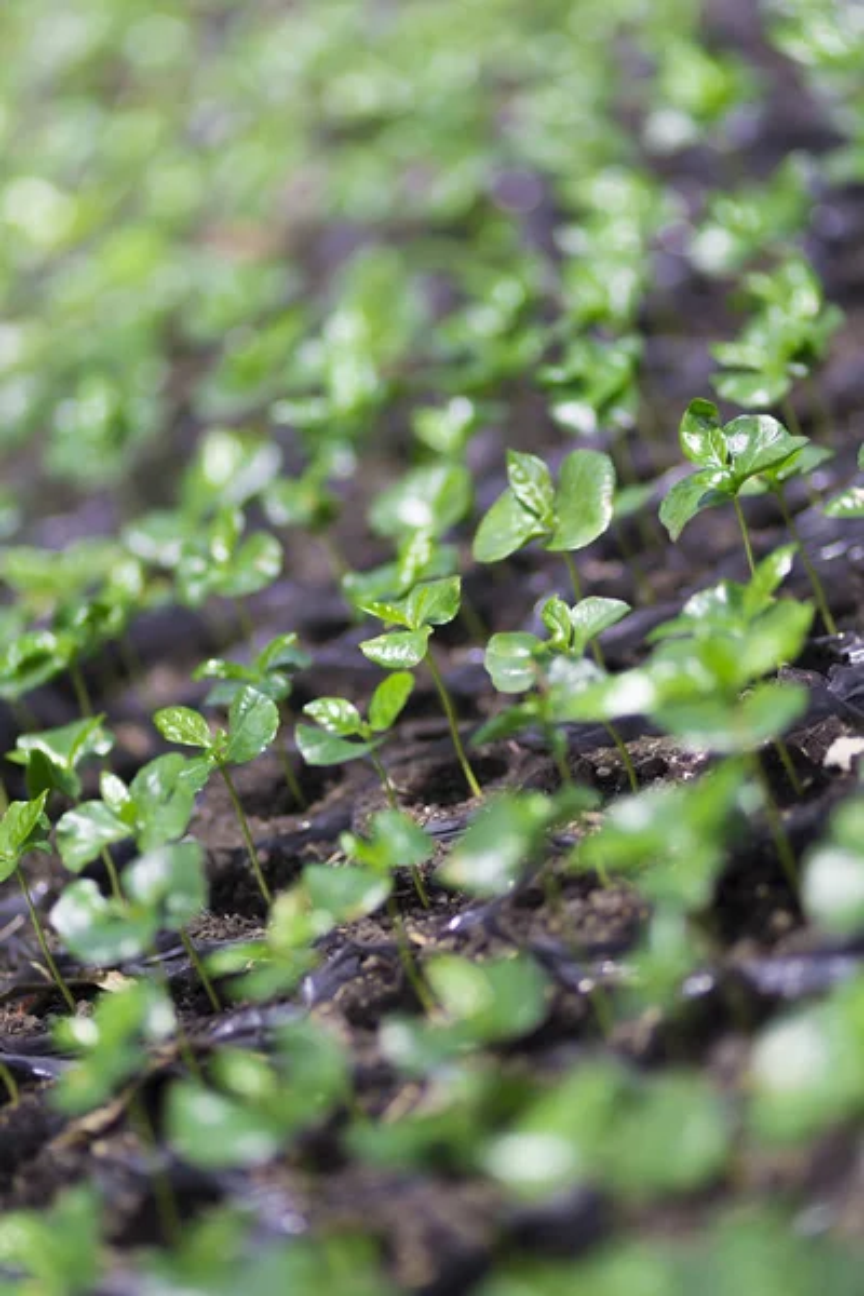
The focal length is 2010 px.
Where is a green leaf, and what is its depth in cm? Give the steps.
Position in the image: (223, 1119)
Opposite edges: (167, 1109), (277, 1150)
Apparent size = √((277 − 167)² + (1150 − 1109)²) = 117 px
Real size ≈ 3.2 cm
Depth = focal length × real size / apparent size = 2010 × 3.2 / 117 = 55.0 cm
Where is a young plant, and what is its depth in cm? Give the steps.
Position in the image: (420, 646)
Opposite edges: (407, 597), (471, 795)
Apparent size = √((471 − 407)² + (795 − 597)²) = 208 px
Real size ≈ 7.1 cm
Depth = focal length × real size / apparent size = 2010 × 7.1 / 208 = 68.6 cm
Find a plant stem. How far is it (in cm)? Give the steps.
Position in the image: (452, 724)
Opposite edges: (430, 646), (478, 798)
Apparent size = √((478 − 430)² + (798 − 646)²) = 159 px
Real size ≈ 5.7 cm
Depth = focal length × real size / apparent size = 2010 × 5.7 / 159 = 72.1 cm
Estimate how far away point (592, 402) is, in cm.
78.5
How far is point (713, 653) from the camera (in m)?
0.57
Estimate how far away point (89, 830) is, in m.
0.65
